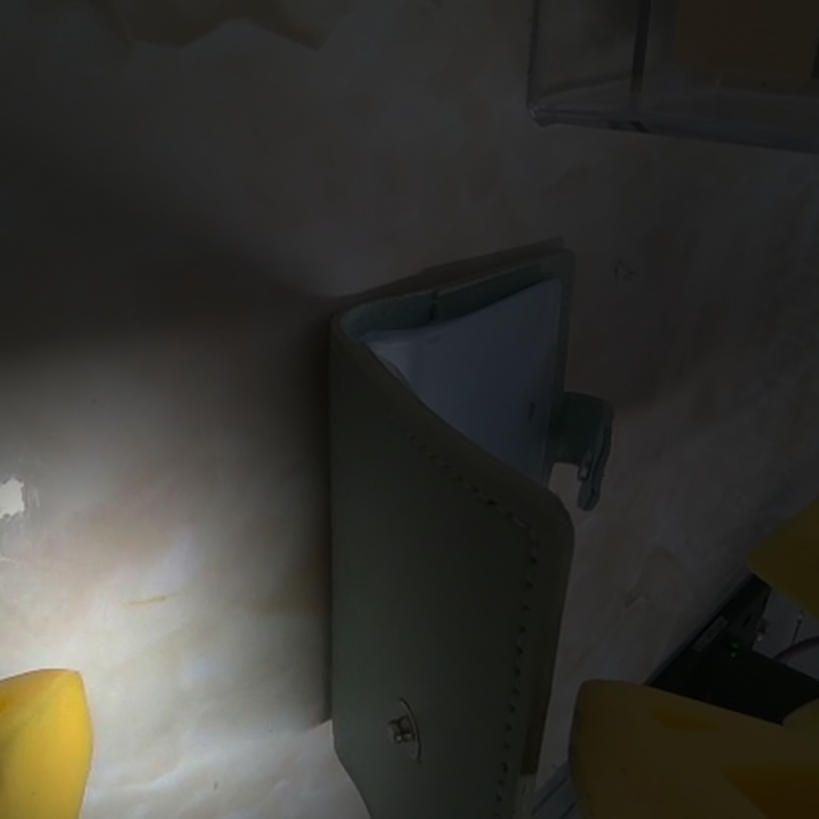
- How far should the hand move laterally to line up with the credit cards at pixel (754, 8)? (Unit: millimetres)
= right by 67
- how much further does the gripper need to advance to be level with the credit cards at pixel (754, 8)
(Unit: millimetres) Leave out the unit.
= 70
